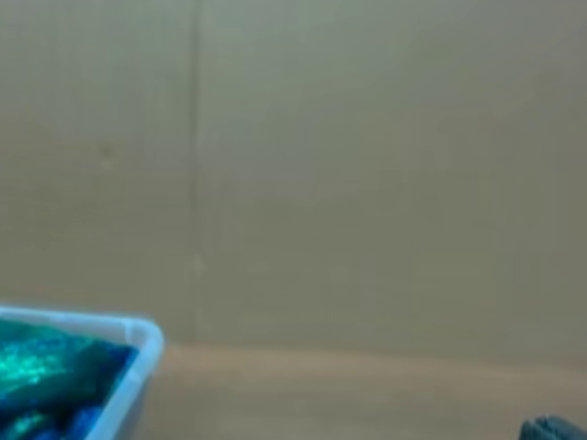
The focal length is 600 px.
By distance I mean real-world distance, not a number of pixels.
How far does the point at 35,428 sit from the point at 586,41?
1.920 ft

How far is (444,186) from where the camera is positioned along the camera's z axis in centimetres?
64.2

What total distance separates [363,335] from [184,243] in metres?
0.227

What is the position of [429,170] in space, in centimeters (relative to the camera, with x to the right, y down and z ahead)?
(14.0, -5.1, 63.7)

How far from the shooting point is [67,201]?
0.646m

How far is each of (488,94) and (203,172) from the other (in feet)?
0.986

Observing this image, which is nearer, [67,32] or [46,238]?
[67,32]

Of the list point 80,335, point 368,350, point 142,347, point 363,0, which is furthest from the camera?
point 368,350

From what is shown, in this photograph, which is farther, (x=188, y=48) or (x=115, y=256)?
(x=115, y=256)

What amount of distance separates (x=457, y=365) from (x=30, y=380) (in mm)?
475

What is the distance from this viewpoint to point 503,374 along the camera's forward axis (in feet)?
2.137

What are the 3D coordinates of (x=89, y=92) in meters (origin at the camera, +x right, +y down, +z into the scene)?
(-0.216, -0.134, 0.615)

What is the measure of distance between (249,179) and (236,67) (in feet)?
0.385

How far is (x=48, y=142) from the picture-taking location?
0.629 metres

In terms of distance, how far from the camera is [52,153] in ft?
2.073

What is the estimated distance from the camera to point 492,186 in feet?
2.102

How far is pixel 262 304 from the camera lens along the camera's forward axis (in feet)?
2.224

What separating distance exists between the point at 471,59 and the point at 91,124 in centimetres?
39.5

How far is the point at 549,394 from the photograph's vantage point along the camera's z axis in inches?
24.45

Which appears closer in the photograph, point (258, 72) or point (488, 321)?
point (258, 72)

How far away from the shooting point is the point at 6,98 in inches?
24.20

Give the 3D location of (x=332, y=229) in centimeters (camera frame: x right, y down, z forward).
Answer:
(4.0, 1.0, 65.4)

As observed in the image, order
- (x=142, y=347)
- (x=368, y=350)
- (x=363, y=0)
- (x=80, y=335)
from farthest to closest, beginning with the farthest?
(x=368, y=350), (x=363, y=0), (x=142, y=347), (x=80, y=335)
